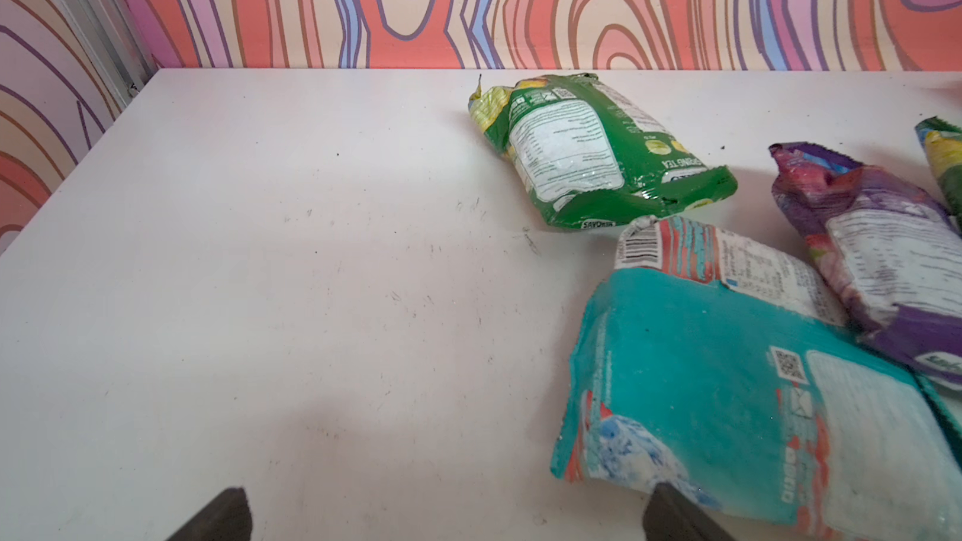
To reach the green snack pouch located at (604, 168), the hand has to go right.
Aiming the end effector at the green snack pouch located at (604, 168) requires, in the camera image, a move up.
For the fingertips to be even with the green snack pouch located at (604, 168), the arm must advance 16.9 cm.
